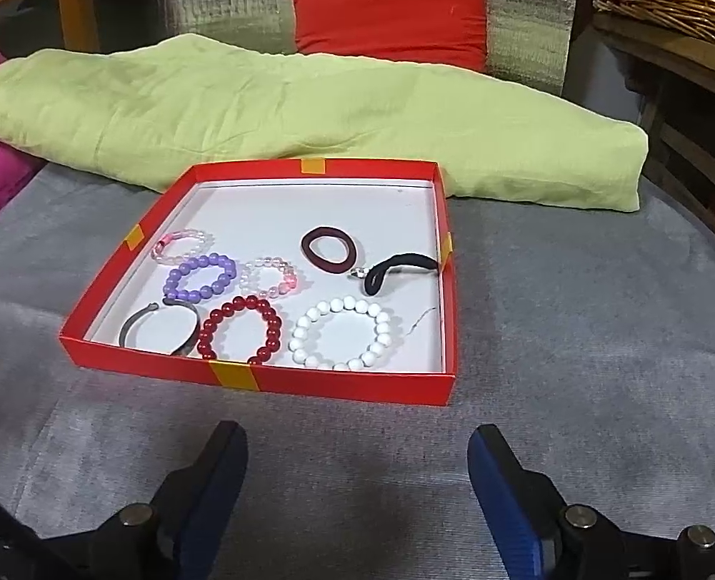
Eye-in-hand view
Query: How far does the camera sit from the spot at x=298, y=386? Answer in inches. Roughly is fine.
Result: ~10 in
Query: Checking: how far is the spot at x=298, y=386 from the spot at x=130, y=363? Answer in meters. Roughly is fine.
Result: ~0.12 m
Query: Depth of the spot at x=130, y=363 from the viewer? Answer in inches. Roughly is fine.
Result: ~10 in
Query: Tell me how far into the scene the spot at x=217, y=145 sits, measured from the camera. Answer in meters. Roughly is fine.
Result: ~0.45 m
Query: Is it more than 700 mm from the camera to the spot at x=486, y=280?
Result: Nope
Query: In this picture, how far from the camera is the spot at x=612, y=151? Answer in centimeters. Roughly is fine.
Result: ~41 cm
